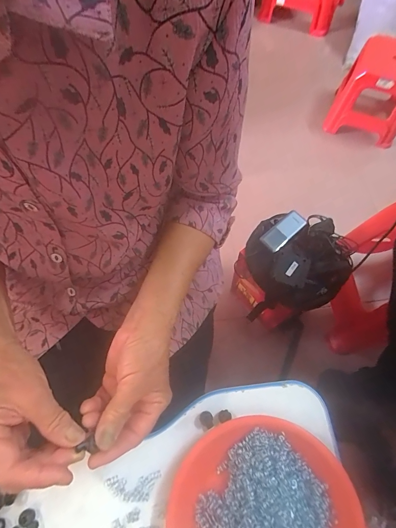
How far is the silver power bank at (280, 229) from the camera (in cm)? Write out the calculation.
Edges: (266, 247), (301, 215)
Physical size ≈ 12.0 cm
Size in pixels = sqrt((301 - 266)^2 + (247 - 215)^2) = 47 px
Focal length ≈ 290 px
Depth = focal length * physical size / size in pixels = 290 * 12.0 / 47 = 74.0 cm
